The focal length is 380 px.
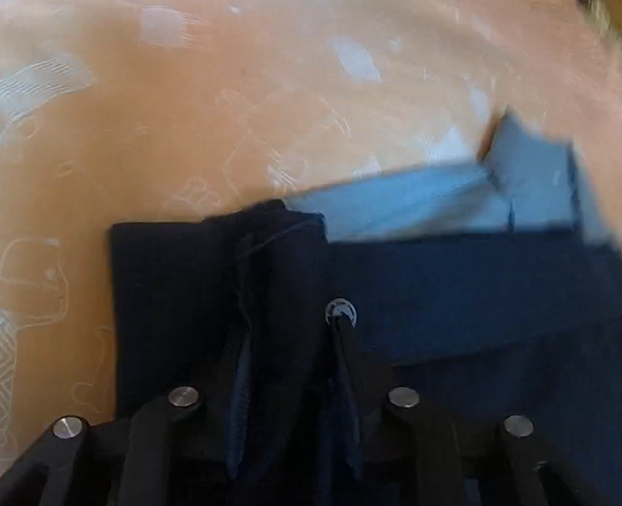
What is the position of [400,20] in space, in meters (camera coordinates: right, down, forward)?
(0.072, -0.179, 0.254)

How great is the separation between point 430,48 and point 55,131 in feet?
0.803

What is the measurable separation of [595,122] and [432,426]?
598 mm

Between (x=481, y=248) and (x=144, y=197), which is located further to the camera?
(x=481, y=248)

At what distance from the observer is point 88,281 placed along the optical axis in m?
0.087

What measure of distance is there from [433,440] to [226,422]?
0.130 ft

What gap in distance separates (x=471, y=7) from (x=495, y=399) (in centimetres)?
54.7

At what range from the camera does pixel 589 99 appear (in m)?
0.508

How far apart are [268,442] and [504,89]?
0.302 metres

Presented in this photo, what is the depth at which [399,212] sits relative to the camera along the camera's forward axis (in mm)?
148

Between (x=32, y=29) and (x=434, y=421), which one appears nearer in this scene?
(x=434, y=421)

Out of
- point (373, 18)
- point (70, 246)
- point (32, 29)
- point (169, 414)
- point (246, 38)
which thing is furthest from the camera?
point (373, 18)

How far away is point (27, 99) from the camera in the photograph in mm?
97

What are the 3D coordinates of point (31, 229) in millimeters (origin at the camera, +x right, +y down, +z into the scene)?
(-75, -5, 83)

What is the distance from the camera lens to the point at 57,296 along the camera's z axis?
81 mm

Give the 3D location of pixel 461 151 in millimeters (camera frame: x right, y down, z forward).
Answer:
(82, -53, 190)

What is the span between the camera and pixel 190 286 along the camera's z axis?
0.099 meters

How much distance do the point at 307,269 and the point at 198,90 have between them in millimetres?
79

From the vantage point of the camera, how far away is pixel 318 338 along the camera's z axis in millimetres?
108

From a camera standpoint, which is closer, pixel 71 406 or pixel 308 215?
pixel 71 406

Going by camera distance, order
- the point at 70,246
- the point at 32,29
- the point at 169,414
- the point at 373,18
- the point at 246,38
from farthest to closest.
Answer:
the point at 373,18, the point at 246,38, the point at 32,29, the point at 70,246, the point at 169,414

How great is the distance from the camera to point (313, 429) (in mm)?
99

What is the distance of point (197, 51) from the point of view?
0.139 metres
